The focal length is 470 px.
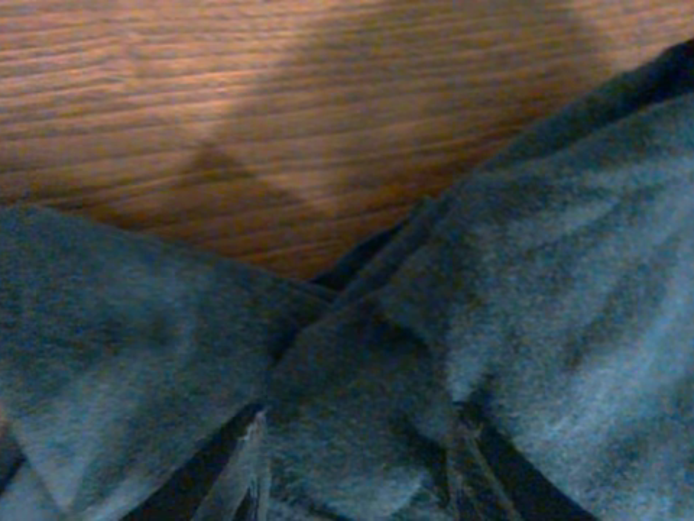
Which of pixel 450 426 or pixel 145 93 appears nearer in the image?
pixel 450 426

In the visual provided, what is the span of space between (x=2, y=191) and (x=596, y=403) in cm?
15.1

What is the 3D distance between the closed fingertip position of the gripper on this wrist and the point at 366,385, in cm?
0.9

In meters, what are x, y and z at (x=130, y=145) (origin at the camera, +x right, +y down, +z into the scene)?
(-0.057, -0.031, 0.126)

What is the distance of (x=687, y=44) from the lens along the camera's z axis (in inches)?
4.36

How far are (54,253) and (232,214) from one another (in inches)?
1.87

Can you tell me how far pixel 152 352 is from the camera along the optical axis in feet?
0.352

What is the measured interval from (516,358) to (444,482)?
29 millimetres

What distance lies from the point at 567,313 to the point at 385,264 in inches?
1.77

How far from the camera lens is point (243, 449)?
0.077m

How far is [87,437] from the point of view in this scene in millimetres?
104

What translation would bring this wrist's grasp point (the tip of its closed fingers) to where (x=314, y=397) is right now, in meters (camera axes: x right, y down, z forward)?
(-0.009, -0.004, 0.006)

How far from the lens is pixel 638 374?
4.00 inches

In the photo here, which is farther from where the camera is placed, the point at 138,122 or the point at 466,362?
the point at 138,122

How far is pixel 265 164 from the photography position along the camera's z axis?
0.134 m

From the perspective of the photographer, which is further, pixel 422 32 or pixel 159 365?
pixel 422 32

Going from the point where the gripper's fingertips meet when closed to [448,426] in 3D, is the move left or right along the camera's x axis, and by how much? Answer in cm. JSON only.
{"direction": "right", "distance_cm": 1.9}

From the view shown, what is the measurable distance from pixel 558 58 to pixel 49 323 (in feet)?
0.517

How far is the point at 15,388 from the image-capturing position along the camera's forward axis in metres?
0.096

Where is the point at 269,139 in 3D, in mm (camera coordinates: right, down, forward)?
(-22, -34, 133)

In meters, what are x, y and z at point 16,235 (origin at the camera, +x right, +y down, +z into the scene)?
(-0.068, -0.005, 0.098)

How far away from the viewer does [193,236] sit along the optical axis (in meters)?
0.134

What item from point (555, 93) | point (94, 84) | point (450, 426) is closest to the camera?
point (450, 426)

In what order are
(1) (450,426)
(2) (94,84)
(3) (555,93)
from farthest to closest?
(3) (555,93)
(2) (94,84)
(1) (450,426)

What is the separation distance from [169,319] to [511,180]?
0.083 meters

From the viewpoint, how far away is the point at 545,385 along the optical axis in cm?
9.5
